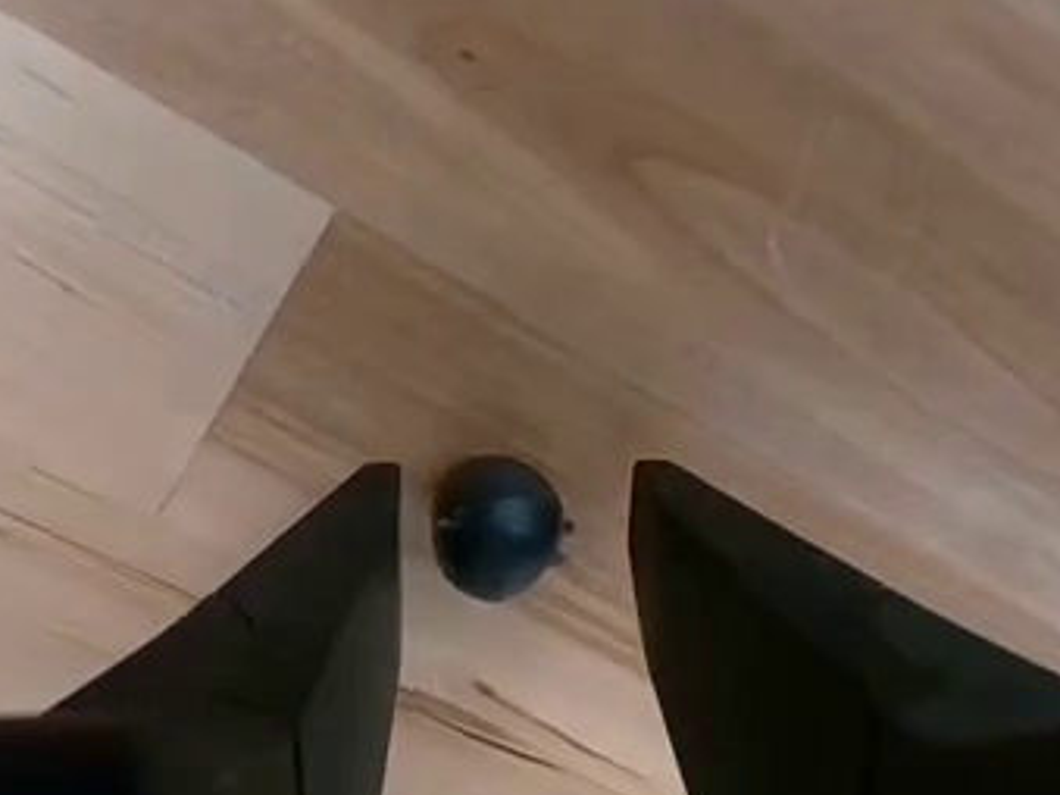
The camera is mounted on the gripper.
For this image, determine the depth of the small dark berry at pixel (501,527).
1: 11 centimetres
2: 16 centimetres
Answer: 1
